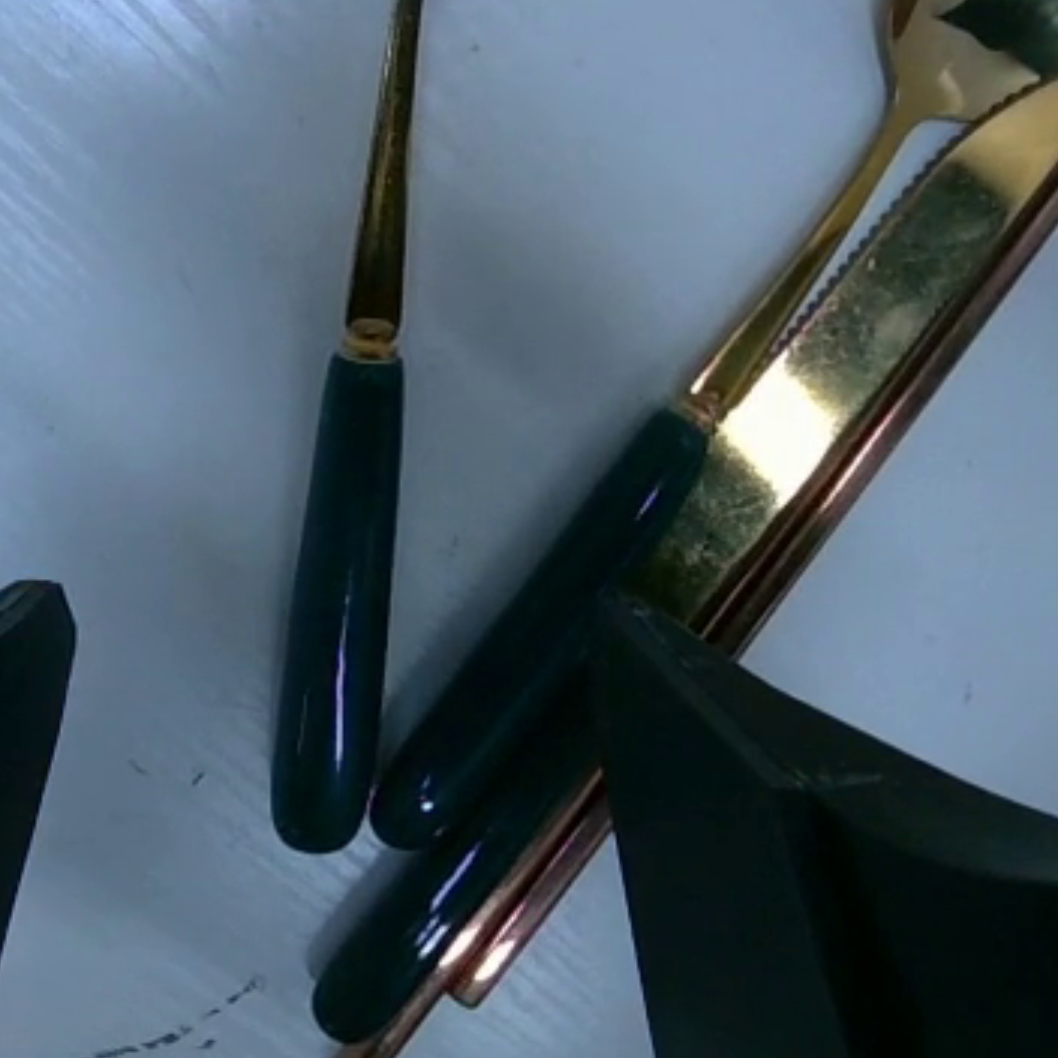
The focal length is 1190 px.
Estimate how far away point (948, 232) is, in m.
0.173
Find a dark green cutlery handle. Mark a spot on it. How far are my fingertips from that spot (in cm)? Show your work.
Where the fingertips would meet: at (318, 615), depth ≈ 14.9 cm
Dark green cutlery handle: at (323, 740), depth ≈ 18.1 cm
Ahead = object depth − fingertip depth = 18.1 − 14.9 = 3.2 cm
Right of the fingertips ≈ -0.1 cm
Down from the fingertips ≈ 2.3 cm
Total distance = √(ahead² + right² + down²) = √(3.2² + (-0.1)² + 2.3²) = 3.9 cm
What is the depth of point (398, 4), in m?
0.157
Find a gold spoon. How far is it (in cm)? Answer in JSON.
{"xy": [1005, 4], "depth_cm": 14.9}
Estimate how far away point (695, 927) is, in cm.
10.1
